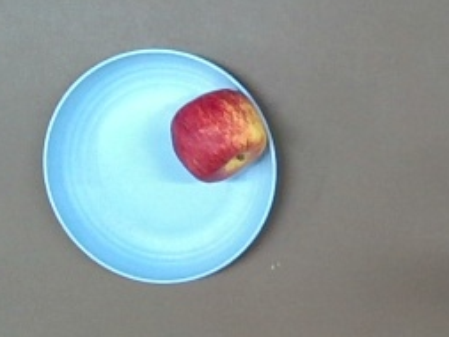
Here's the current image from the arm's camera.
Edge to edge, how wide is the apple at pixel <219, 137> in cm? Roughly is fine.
7
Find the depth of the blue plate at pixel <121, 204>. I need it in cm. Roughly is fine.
60
